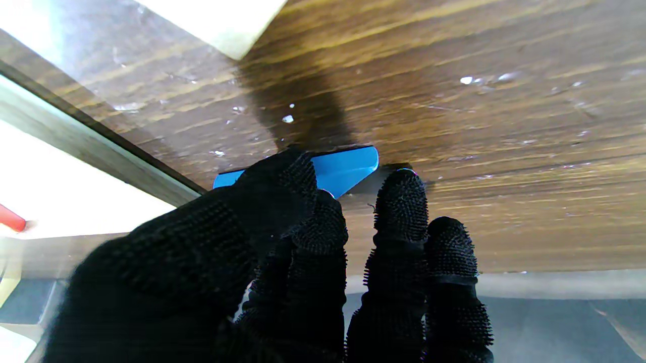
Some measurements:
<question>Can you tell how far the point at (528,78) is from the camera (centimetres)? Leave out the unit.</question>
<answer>6.1</answer>
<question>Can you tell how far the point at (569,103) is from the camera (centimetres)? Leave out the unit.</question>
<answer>6.8</answer>
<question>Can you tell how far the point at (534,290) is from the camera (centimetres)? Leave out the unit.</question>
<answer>32.1</answer>
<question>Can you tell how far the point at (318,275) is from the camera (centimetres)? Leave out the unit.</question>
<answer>11.2</answer>
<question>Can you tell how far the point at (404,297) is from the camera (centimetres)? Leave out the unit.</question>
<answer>10.2</answer>
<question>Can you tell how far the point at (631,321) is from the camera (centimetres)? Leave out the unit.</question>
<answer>28.9</answer>
